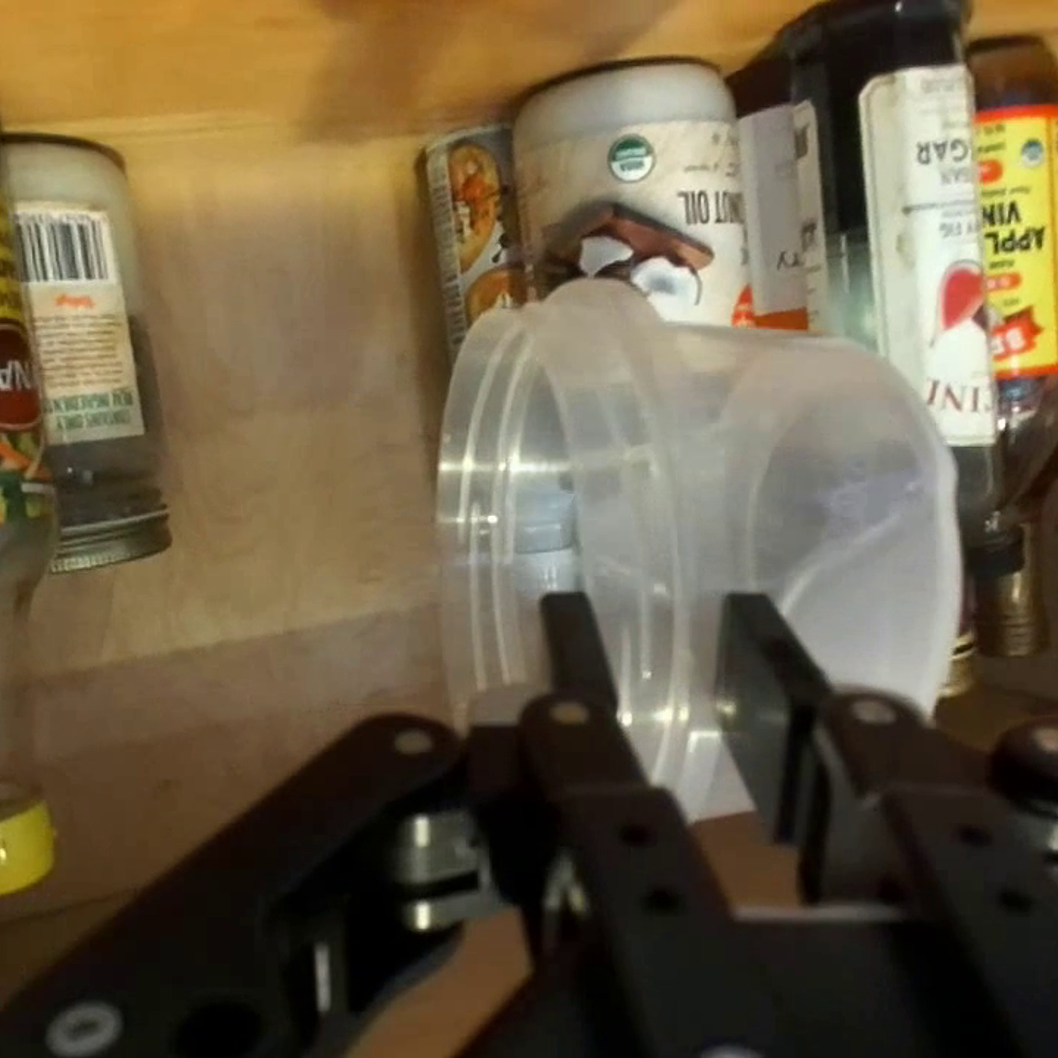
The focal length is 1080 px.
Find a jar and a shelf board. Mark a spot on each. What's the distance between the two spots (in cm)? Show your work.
Jar: at (66, 185), depth: about 34.6 cm
Shelf board: at (288, 68), depth: about 31.5 cm
Offset across the image: about 8.0 cm
Depth offset = 34.6 - 31.5 = 3.1 cm
Straight-line distance = sqrt(offset across the image^2 + depth offset^2) = sqrt(8.0^2 + 3.1^2) = 8.6 cm
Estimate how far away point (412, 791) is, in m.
0.11
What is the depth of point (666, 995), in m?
0.07
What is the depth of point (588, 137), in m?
0.35
